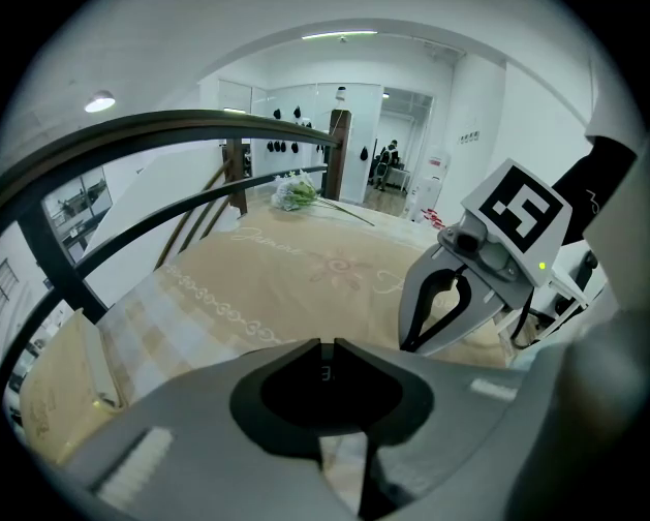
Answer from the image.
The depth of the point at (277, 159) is 3240 millimeters.
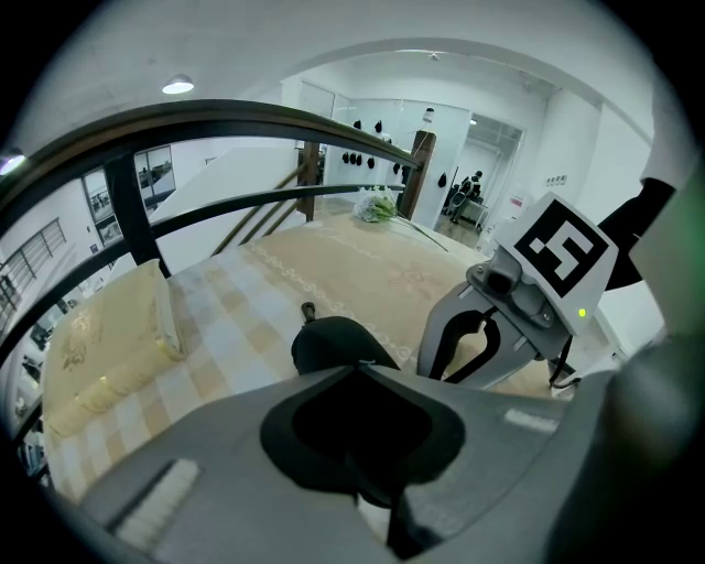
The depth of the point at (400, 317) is 214 millimeters.
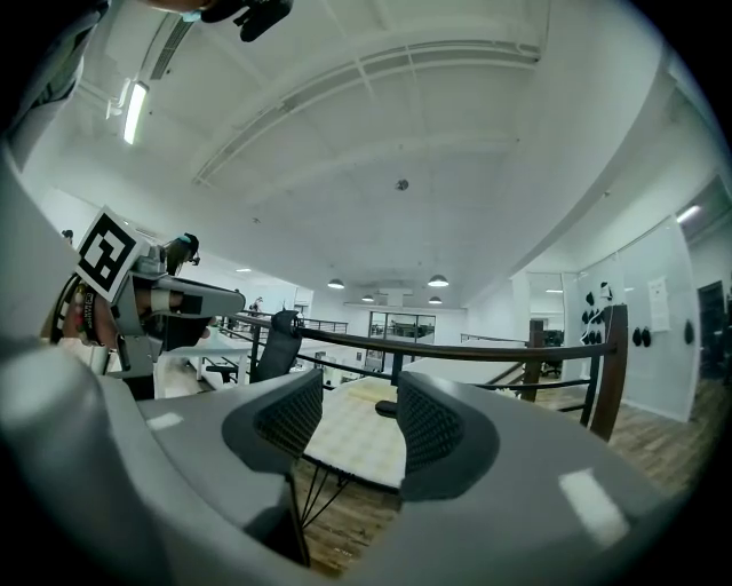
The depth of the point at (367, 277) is 6731 millimeters.
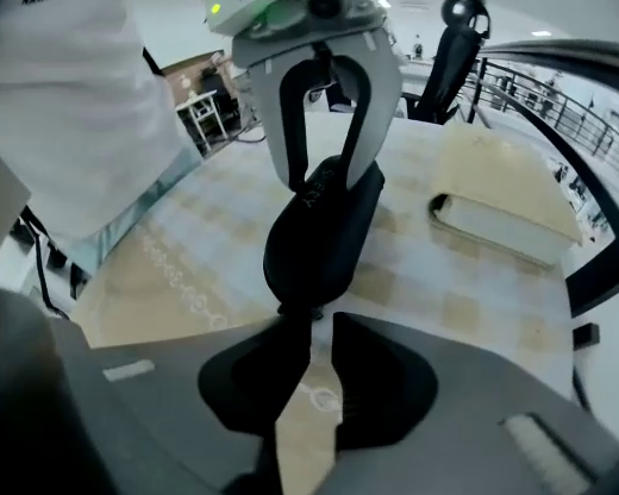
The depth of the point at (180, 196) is 271 millimeters.
